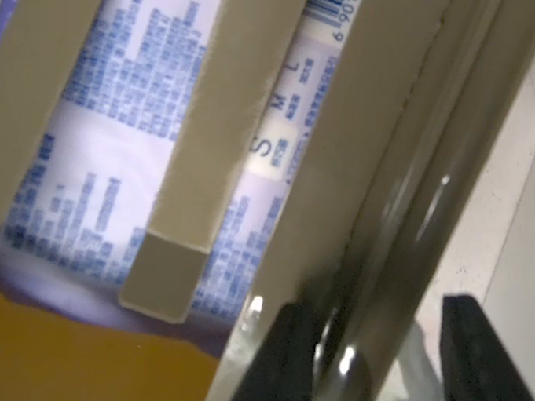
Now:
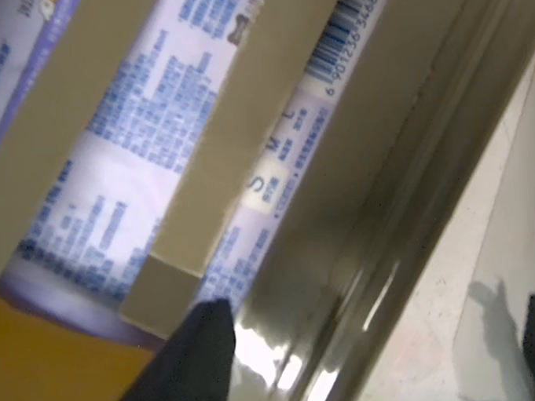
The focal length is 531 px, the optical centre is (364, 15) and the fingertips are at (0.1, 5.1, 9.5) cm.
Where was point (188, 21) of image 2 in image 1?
out of view
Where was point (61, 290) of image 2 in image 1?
[59, 279]
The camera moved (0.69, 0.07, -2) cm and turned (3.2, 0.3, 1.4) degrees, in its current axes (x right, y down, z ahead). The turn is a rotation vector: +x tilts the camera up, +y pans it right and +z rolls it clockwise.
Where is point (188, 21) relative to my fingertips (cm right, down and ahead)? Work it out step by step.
Same point in image 1: out of view, so can't triangulate
Depth by eye ≈ 12.0 cm
Right of the camera = (x − centre x) × depth / focal length = (188 − 364) × 12.0 / 531 = -4.0 cm
Down from the camera = (y − centre y) × depth / focal length = (21 − 15) × 12.0 / 531 = 0.1 cm
From the fingertips = (right, down, depth) − fingertips = (-4.0, 0.1, 12.0) − (0.1, 5.1, 9.5) = (-4.1, -5.0, 2.5) cm
Between the fingers? no
